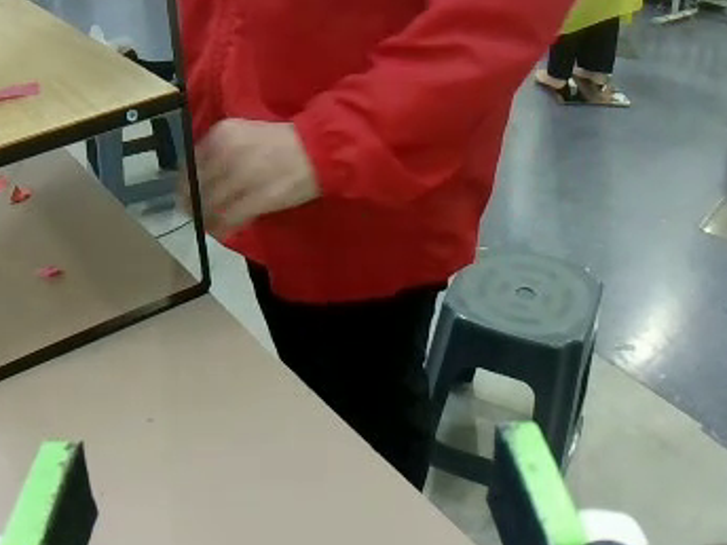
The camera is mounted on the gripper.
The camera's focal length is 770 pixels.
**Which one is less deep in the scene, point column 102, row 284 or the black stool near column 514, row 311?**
point column 102, row 284

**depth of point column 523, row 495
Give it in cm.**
around 12.0cm

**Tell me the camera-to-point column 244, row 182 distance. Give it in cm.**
around 50.3cm

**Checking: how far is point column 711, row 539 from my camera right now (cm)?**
around 136.2cm

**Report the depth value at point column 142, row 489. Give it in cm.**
around 41.1cm

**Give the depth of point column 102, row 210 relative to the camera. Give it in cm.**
around 66.0cm

